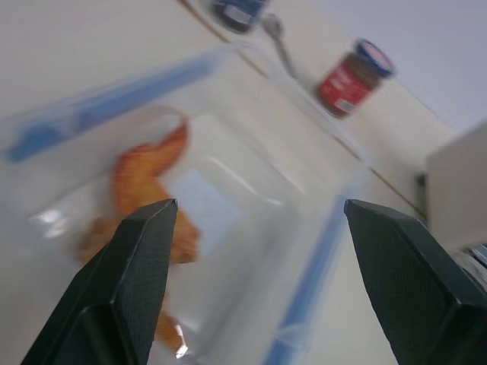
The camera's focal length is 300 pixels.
- Wider than 30 mm? I mean the food container at (359, 75).
- yes
- What is the maximum extent of the food container at (359, 75)?
- 92 mm
- Say the depth of the food container at (359, 75).
- 341 mm
